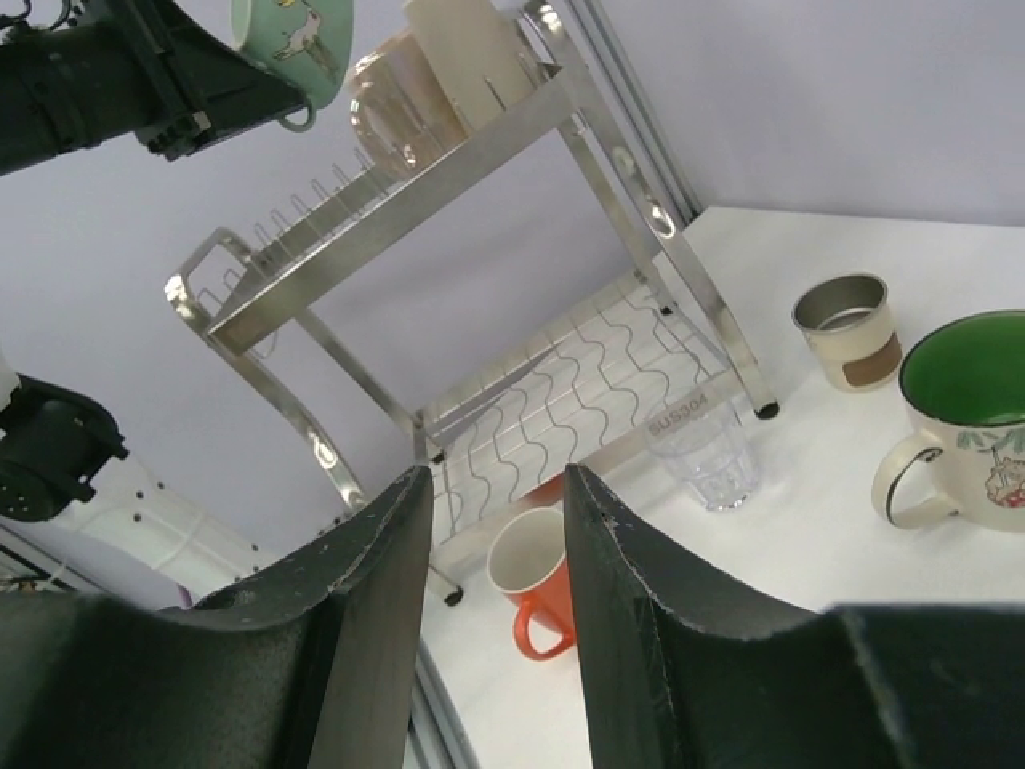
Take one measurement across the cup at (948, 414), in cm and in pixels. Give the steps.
Actual size ~ 13.1 cm
Edge pixels: (948, 326), (948, 515)
Size in the image = 515 - 326 = 189 px
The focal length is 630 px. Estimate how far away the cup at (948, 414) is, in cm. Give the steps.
Depth = focal length * actual size / size in the image = 630 * 13.1 / 189 = 43.7 cm
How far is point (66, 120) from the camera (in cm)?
33.4
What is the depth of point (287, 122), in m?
0.435
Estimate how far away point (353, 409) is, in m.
0.912
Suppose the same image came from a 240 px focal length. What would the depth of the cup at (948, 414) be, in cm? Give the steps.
Depth = focal length * actual size / size in the image = 240 * 13.1 / 189 = 16.6 cm
